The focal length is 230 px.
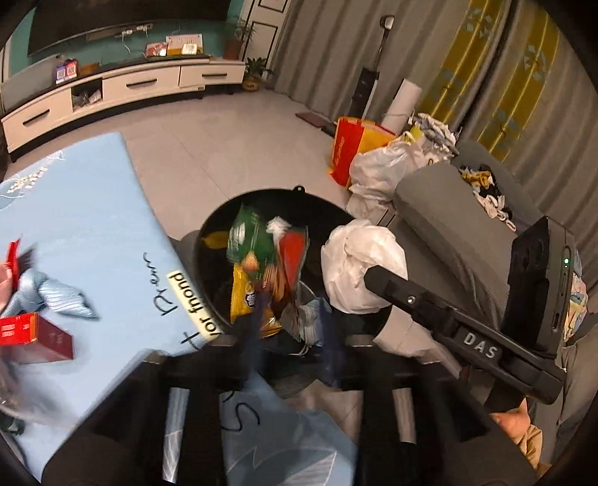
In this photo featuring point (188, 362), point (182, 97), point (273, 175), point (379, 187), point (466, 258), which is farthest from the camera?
point (182, 97)

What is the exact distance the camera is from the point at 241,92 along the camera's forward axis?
6.064 feet

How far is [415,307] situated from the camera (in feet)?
0.393

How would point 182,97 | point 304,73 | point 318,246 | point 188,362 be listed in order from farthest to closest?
point 304,73, point 182,97, point 318,246, point 188,362

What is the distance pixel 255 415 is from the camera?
0.444 ft

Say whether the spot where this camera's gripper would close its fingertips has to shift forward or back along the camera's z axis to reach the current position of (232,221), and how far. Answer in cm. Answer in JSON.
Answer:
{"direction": "forward", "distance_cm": 13.6}

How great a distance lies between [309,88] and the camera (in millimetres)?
1908

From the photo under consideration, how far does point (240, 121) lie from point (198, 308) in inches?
59.17

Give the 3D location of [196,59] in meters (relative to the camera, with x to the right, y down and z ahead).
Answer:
(-0.697, -1.353, 1.215)

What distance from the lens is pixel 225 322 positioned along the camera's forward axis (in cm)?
16.7

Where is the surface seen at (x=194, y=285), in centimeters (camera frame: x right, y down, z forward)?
(-8.5, 3.9, 19.1)

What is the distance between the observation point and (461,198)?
62.7 cm

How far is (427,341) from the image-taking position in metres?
0.688

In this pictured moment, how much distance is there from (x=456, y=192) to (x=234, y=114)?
1457mm

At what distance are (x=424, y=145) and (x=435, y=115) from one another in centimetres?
63.9

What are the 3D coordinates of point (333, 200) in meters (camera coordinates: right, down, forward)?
(0.204, -0.189, 1.060)

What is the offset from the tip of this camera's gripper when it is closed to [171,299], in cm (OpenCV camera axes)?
(-10.1, 1.5, 4.5)

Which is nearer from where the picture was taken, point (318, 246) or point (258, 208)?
point (258, 208)

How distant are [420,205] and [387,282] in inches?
19.91

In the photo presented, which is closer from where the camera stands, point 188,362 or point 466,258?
point 188,362

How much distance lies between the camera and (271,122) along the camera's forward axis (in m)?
1.492

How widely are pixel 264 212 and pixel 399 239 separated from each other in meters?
0.523

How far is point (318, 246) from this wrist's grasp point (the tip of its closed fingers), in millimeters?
217

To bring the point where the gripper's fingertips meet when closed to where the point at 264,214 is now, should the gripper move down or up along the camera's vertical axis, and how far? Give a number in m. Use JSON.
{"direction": "up", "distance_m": 0.069}

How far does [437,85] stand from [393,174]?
3.632 ft

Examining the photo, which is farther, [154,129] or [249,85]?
[249,85]

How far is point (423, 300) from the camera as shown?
0.118 meters
